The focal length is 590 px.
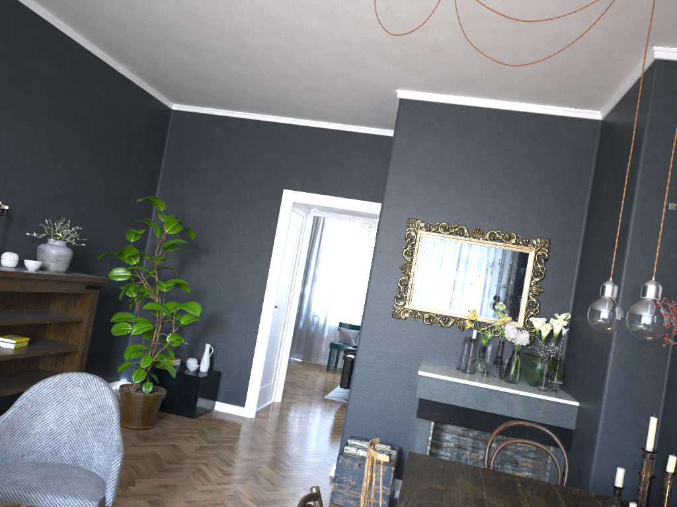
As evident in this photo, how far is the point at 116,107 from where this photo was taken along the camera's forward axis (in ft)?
17.1

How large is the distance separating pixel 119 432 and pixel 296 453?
2447mm

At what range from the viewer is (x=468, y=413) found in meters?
3.75

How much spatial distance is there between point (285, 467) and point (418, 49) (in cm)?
313

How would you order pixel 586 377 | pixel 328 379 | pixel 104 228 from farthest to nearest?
pixel 328 379
pixel 104 228
pixel 586 377

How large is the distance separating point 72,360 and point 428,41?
3554mm

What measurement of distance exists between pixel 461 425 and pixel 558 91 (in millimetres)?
2350

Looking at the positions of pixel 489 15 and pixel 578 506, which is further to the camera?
pixel 489 15

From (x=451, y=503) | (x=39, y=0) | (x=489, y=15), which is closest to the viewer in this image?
(x=451, y=503)

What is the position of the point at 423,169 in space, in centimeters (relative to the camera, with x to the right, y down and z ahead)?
(65, -71, 450)

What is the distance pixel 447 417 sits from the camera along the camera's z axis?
377 cm

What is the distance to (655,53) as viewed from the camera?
3.19 meters

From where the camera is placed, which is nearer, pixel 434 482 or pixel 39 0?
pixel 434 482

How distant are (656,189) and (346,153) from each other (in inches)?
125

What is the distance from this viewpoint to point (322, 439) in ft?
17.7

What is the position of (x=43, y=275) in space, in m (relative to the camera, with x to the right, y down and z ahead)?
(-1.97, 0.09, 3.92)

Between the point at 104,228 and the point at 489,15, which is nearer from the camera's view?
the point at 489,15

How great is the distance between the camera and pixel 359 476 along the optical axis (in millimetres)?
3843

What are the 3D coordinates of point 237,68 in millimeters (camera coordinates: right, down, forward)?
(-813, -1556, 4699)

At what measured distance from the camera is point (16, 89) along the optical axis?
4.04 metres

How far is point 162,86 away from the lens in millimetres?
5559

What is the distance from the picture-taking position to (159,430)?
4.83 metres

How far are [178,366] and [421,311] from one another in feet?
8.56
